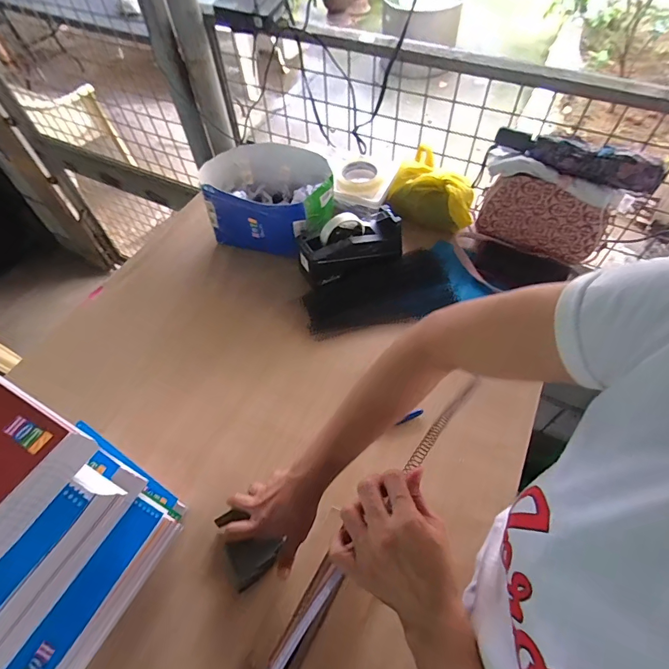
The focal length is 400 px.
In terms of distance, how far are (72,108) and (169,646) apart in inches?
65.05

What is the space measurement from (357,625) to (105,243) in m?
2.356

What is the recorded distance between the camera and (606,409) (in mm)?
257

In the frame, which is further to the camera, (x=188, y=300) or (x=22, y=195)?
(x=22, y=195)

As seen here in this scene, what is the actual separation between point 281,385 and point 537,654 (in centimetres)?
56.4

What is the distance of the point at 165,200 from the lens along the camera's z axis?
1.467 meters

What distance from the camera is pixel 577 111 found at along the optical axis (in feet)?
2.472

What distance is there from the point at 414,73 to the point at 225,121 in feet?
1.726

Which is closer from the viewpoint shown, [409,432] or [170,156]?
[409,432]

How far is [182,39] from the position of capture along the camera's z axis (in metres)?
0.905

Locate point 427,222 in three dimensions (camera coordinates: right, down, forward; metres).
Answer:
(0.217, -0.261, 0.934)

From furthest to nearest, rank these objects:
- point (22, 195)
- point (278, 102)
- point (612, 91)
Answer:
point (22, 195), point (278, 102), point (612, 91)

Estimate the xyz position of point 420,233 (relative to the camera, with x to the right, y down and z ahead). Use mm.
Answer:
(205, -241, 958)

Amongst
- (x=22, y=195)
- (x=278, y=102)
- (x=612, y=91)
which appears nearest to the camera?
(x=612, y=91)

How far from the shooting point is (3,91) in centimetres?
155.4

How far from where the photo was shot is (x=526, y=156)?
788 mm

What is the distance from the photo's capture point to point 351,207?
0.964 meters

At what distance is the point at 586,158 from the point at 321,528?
2.584 feet

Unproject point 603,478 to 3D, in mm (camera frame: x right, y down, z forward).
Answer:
(159, 85, 236)

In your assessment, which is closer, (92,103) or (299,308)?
(299,308)

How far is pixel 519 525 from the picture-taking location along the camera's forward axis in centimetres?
27.0

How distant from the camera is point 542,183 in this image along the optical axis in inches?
30.49

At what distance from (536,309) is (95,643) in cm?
57.7
